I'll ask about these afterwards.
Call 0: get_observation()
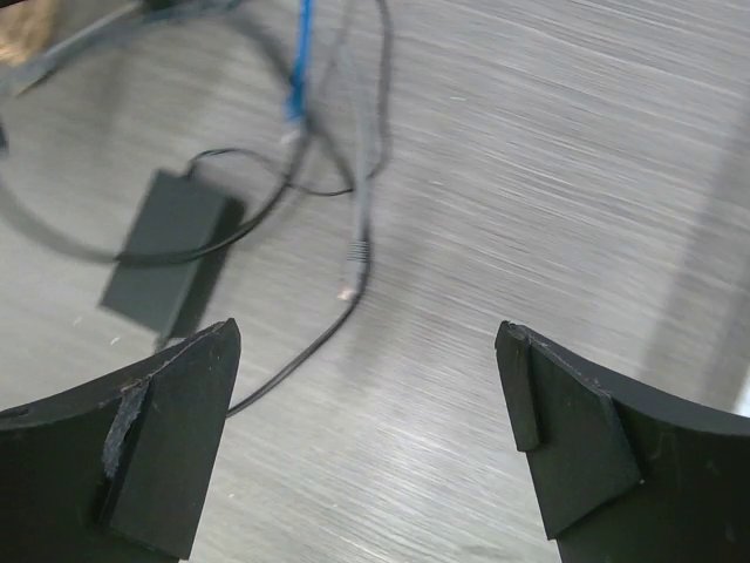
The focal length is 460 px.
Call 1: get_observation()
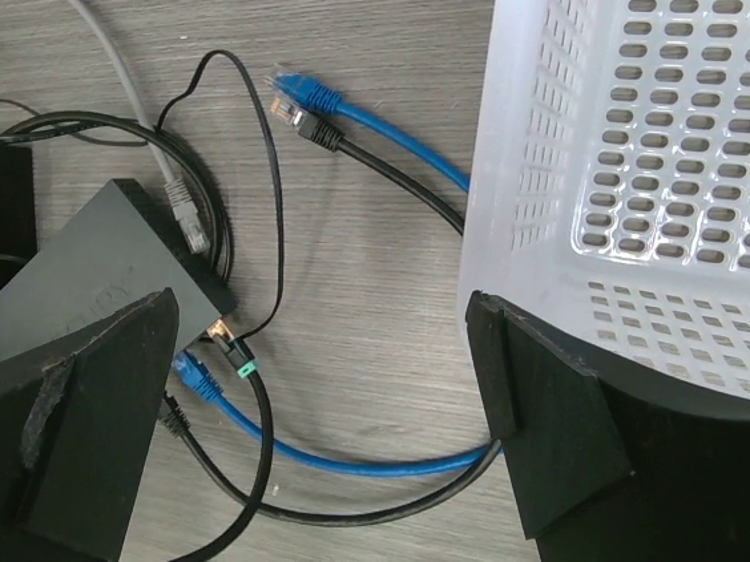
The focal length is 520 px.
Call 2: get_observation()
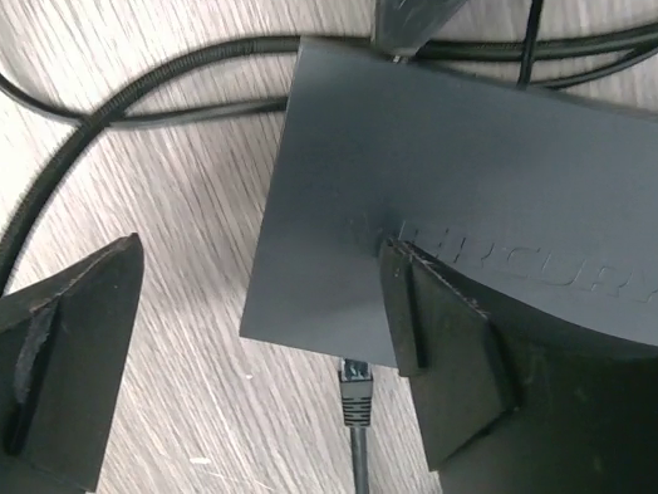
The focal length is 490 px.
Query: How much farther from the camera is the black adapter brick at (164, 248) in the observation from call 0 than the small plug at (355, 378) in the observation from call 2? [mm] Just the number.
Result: 110
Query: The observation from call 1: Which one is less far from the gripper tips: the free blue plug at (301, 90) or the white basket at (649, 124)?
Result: free blue plug
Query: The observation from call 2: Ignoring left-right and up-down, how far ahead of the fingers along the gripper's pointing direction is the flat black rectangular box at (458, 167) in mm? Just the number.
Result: 21
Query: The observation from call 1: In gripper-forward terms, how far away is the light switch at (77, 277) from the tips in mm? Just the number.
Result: 103
